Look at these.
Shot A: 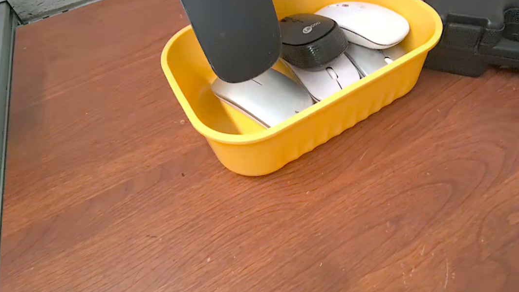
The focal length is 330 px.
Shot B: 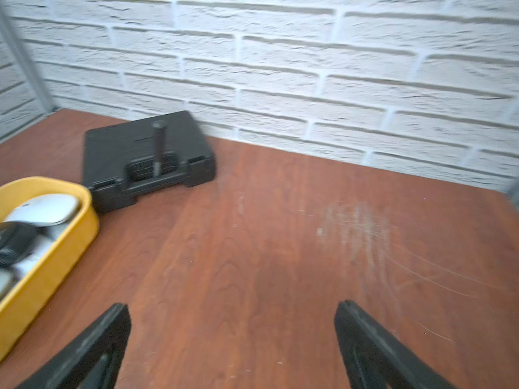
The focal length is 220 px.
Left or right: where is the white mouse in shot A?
Right.

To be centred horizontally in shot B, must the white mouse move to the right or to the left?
Right.

